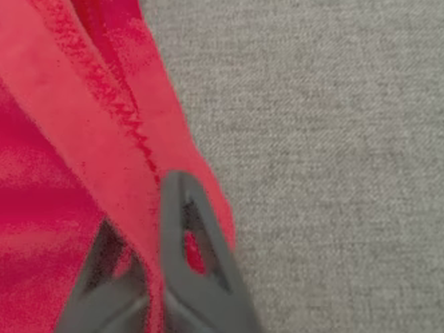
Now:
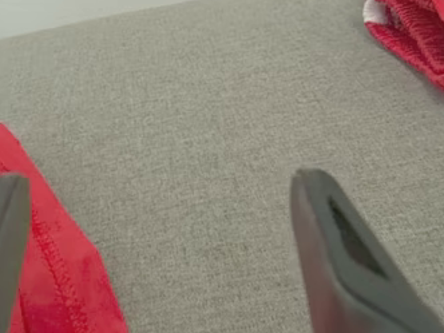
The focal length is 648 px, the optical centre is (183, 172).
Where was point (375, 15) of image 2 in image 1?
out of view
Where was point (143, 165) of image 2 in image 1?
out of view
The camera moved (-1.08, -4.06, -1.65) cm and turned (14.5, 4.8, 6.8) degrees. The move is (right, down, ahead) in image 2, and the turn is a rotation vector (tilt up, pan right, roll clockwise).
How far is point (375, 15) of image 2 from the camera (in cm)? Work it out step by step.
Same point in image 1: out of view, so can't triangulate
Depth by eye ≈ 33.0 cm
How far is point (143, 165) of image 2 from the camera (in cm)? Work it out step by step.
Same point in image 1: out of view, so can't triangulate
Depth by eye ≈ 27.4 cm
